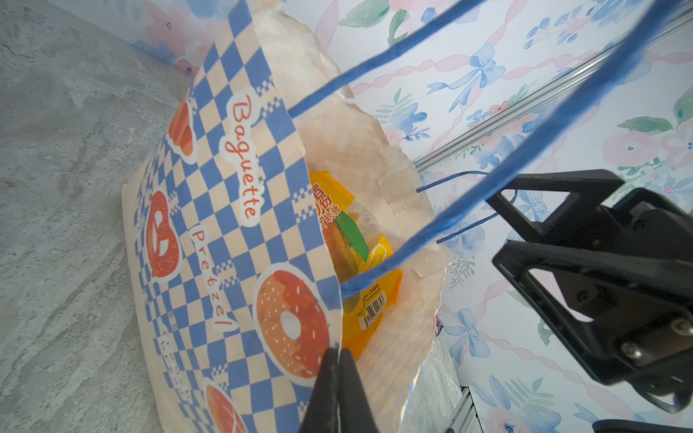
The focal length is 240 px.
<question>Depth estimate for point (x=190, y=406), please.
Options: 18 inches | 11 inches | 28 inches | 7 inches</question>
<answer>7 inches</answer>
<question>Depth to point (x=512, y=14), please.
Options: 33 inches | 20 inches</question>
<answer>20 inches</answer>
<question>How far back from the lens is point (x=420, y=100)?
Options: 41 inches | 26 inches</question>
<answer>26 inches</answer>
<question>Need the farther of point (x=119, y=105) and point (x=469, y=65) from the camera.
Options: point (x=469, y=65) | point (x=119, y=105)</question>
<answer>point (x=469, y=65)</answer>
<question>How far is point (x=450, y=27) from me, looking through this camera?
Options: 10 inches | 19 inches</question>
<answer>19 inches</answer>
